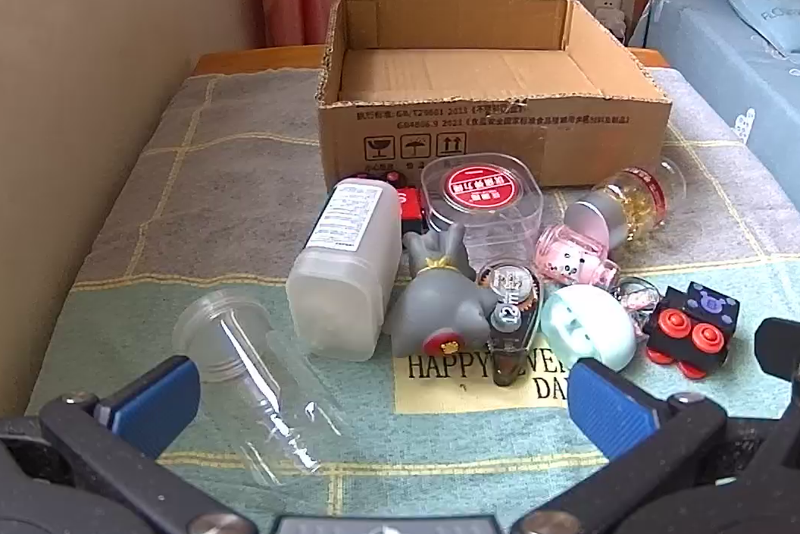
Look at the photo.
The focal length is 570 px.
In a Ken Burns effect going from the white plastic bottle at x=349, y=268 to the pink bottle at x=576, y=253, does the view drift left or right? Right
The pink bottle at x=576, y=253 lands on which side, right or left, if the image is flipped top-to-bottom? Right
